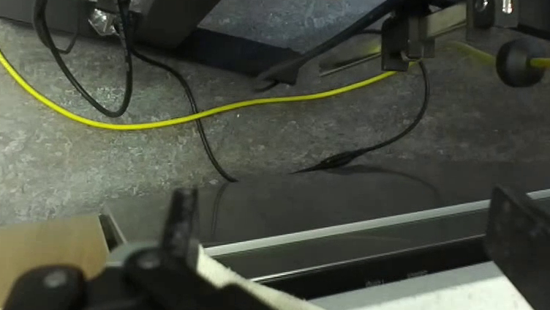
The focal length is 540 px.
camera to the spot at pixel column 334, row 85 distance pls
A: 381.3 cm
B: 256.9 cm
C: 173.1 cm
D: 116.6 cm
D
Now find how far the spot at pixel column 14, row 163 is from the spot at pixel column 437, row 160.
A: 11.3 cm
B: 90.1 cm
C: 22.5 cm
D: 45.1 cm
B
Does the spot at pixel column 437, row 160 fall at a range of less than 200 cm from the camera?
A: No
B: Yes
B
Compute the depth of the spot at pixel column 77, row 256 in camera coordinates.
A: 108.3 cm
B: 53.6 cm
B
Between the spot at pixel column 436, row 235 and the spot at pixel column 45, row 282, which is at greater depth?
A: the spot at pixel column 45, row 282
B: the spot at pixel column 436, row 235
B
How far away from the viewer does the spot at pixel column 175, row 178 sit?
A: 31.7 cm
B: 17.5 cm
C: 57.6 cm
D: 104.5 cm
D
